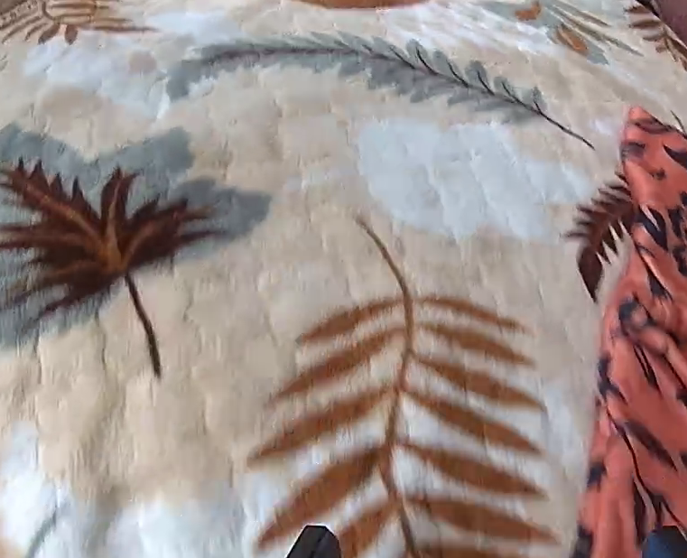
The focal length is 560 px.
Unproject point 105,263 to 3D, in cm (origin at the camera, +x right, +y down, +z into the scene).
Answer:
(-9.0, -0.9, 19.5)

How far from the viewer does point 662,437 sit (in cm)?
18.7

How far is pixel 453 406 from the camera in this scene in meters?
0.181

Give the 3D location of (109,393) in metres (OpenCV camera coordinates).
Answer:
(-0.077, 0.032, 0.166)

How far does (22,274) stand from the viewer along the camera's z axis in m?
0.185

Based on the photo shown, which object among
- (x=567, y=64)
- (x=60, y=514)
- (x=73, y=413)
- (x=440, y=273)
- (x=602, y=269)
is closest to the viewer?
(x=60, y=514)

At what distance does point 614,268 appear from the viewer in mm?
250

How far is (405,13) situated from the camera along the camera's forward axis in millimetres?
347

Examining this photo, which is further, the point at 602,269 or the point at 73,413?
the point at 602,269

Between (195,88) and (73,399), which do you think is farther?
(195,88)

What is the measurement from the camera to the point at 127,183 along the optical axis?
218 mm

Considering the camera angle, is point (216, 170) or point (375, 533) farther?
point (216, 170)

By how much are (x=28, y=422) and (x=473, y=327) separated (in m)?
0.163

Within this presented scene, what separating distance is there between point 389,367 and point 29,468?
125 millimetres

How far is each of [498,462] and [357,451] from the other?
0.049 metres

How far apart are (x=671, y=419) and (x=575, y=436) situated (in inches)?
1.87

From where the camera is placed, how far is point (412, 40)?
0.330 metres

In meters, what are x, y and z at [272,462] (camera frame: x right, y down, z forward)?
(-0.023, 0.053, 0.159)

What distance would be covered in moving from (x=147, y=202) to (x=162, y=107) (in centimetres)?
6.6

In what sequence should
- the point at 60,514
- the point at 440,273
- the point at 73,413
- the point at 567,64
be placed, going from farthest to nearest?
1. the point at 567,64
2. the point at 440,273
3. the point at 73,413
4. the point at 60,514

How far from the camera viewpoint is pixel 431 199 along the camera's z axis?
0.245 m

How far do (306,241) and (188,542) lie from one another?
0.387 ft

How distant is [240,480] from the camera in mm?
155
